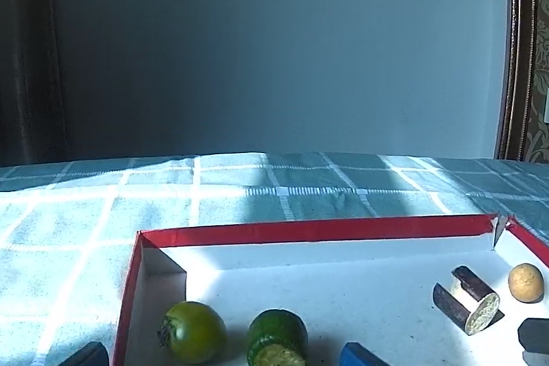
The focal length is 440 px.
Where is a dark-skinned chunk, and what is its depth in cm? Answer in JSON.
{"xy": [467, 299], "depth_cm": 24.5}
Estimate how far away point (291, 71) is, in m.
1.054
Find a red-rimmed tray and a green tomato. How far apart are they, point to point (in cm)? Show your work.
Red-rimmed tray: at (353, 223), depth ≈ 32.8 cm
Green tomato: at (193, 332), depth ≈ 22.3 cm
Gap across the image ≈ 13.2 cm
Depth gap = 32.8 - 22.3 = 10.5 cm
Straight-line distance = √(gap across the image² + depth gap²) = √(13.2² + 10.5²) = 16.9 cm
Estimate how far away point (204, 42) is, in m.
1.061
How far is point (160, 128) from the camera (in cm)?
119.2
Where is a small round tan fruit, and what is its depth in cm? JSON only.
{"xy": [525, 283], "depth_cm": 26.8}
